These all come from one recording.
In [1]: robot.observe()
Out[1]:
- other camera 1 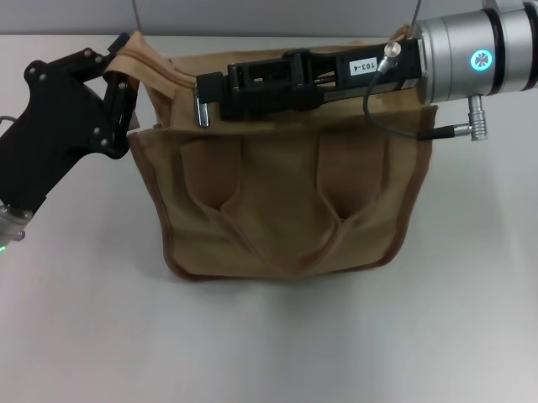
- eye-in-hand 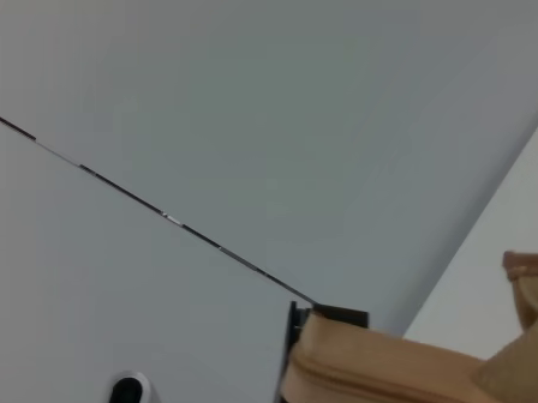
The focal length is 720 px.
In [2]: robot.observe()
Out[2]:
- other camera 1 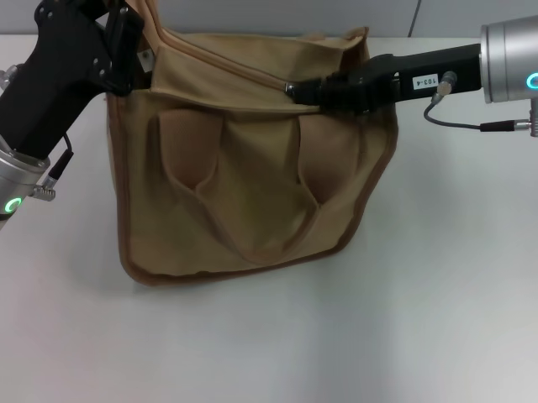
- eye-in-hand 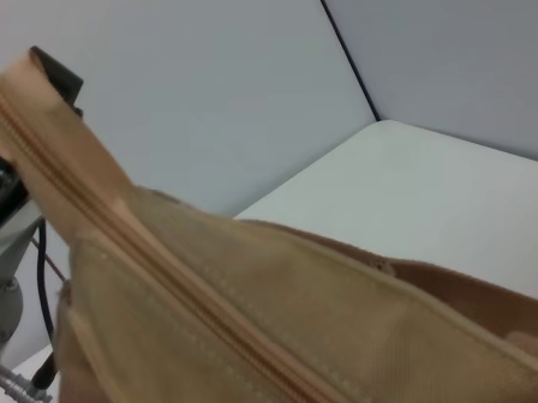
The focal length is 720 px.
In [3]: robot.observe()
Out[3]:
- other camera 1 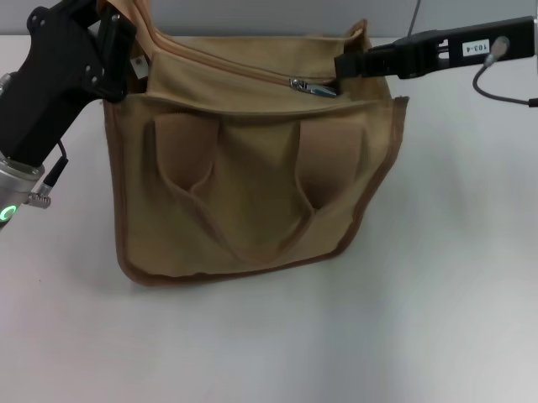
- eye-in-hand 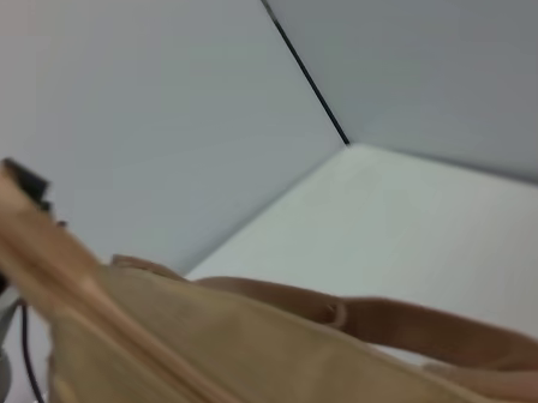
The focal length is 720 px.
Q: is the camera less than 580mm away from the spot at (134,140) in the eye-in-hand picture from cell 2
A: No
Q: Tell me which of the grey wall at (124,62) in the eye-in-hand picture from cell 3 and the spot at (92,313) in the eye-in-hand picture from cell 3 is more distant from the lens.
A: The grey wall at (124,62) in the eye-in-hand picture from cell 3
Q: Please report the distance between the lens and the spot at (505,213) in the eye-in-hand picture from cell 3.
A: Roughly 618mm
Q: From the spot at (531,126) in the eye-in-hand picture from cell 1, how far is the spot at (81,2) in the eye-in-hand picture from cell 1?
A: Roughly 471mm
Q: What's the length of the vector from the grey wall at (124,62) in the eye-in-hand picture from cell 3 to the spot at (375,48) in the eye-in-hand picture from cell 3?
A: Roughly 271mm
